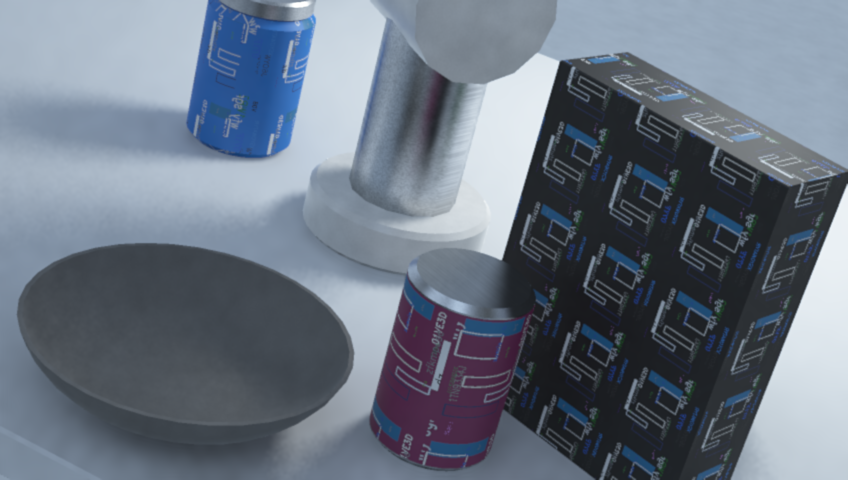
- Distance of the bowl at (184, 342) relative to the spot at pixel (461, 246)?
A: 49.8 cm
B: 23.9 cm
- B
- Compute the norm of the vector from the spot at pixel (177, 47) to the can at (451, 358).
A: 61.6 cm
B: 122.7 cm
- A
- which of the spot at pixel (343, 138) and the bowl at (184, 342) does the camera see from farther away
A: the bowl at (184, 342)
B: the spot at pixel (343, 138)
- B
- Is the distance from the camera to the spot at pixel (211, 17) smaller than the distance from the camera to the can at (451, 358)?
A: Yes
B: No
- B
